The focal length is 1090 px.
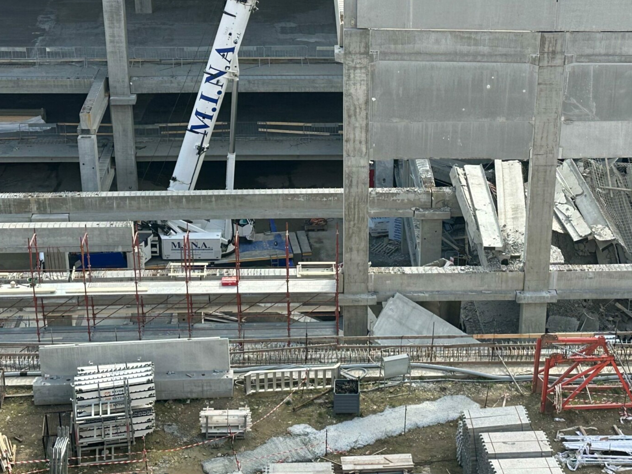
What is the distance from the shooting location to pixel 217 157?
4698 centimetres

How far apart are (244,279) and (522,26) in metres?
10.3

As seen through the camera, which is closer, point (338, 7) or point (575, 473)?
point (575, 473)

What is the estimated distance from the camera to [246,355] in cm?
2869

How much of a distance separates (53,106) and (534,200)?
1231 inches

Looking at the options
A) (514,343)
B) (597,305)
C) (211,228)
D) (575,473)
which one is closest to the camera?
(575,473)

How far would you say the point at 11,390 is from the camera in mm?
26722

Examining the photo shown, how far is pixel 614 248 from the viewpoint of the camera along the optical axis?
34.3 metres

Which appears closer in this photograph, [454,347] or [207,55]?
[454,347]

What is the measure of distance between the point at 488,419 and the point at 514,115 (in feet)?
27.1

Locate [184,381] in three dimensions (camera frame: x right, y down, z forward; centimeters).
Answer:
(-311, 343, 2606)

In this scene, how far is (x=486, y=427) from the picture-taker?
2323 cm

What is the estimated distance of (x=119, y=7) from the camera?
4409cm

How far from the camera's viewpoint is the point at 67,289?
3027cm

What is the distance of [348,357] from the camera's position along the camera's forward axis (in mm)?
27840

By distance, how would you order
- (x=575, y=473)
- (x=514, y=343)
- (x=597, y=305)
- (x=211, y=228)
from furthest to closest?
(x=211, y=228)
(x=597, y=305)
(x=514, y=343)
(x=575, y=473)

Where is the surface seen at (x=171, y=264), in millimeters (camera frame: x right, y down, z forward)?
(-4330, 819, 32956)

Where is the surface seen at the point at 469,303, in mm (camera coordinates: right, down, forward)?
(4775, 2086, 33856)

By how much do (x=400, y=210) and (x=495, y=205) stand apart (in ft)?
10.3

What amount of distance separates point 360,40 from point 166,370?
9.33m

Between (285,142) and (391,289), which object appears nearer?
(391,289)

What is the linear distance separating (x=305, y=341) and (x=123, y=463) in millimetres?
6037

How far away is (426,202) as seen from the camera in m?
35.6
